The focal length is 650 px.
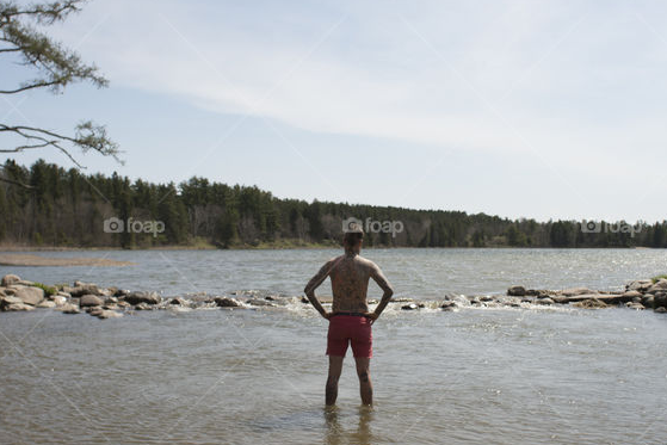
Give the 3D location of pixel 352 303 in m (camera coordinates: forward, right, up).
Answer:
(9.48, 0.29, -1.21)

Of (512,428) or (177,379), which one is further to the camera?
(177,379)

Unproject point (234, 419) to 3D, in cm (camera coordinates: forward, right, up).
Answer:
(907, -140, -279)

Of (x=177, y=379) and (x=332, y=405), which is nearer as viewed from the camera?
(x=332, y=405)

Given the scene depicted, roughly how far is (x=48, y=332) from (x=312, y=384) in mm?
10133

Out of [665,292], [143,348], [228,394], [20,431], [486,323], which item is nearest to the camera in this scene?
[20,431]

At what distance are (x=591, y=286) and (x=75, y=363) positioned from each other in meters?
34.8

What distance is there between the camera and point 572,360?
14324 mm

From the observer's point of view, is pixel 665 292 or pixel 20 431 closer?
pixel 20 431

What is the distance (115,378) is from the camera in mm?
11977

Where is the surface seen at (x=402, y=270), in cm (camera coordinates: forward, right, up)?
(5725, 618, -431)

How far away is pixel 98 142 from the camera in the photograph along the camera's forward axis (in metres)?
22.5

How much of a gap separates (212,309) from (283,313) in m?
3.11

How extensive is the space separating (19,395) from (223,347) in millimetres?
5900

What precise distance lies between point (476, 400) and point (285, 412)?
3170mm

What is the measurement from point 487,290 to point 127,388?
1153 inches

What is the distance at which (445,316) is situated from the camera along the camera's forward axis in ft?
78.8

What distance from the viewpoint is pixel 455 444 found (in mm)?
7929

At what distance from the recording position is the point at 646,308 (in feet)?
92.6

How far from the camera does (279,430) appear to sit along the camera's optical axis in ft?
27.8

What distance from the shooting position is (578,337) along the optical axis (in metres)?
18.5

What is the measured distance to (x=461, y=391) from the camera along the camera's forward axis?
11.0 metres

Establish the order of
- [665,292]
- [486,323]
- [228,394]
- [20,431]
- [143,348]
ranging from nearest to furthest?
[20,431]
[228,394]
[143,348]
[486,323]
[665,292]
